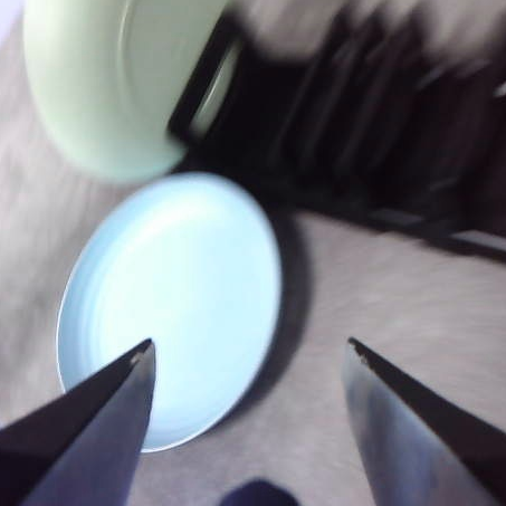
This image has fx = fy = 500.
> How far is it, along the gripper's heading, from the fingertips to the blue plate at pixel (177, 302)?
22.5 cm.
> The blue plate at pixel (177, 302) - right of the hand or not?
No.
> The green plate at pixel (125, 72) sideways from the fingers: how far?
7.1 cm left.
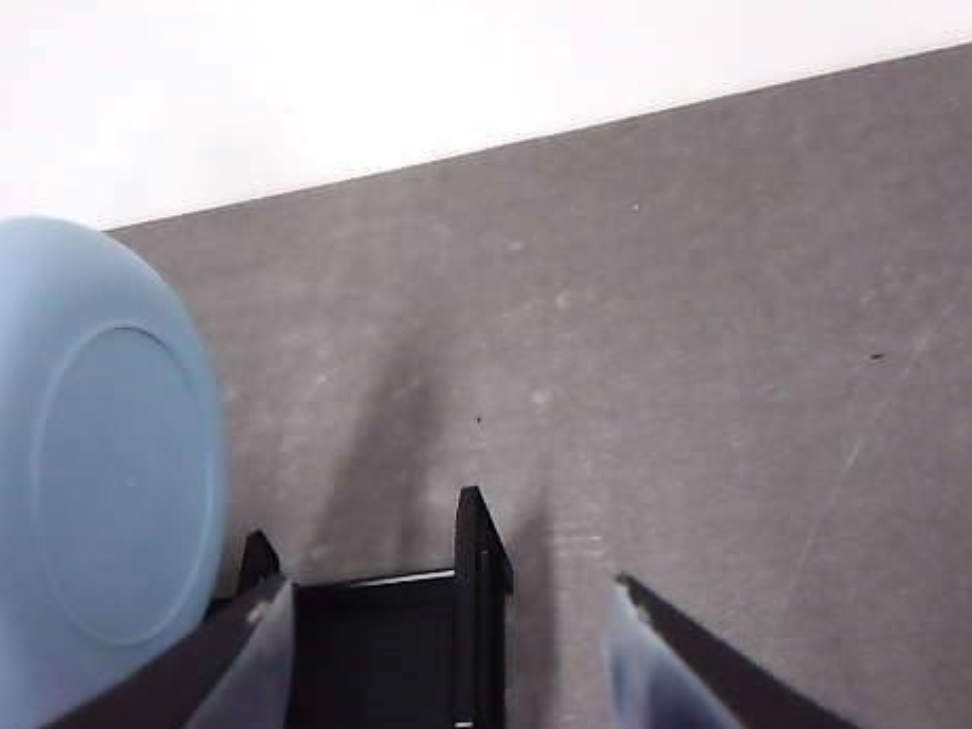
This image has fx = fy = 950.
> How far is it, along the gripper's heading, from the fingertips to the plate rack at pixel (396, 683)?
26.9 cm.
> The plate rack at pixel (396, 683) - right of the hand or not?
No.
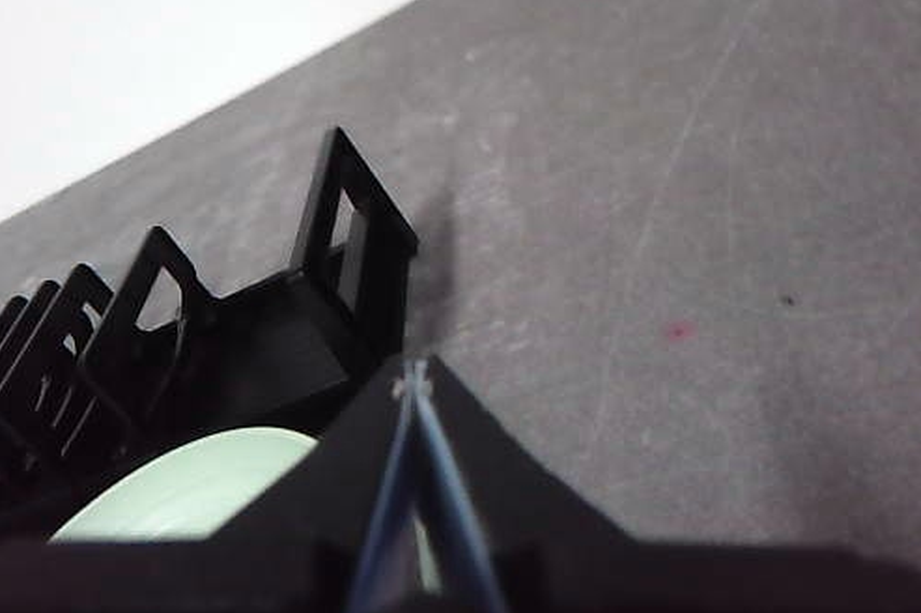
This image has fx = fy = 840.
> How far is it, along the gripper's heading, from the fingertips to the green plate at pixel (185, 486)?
13.6 cm.
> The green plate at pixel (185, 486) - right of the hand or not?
No.
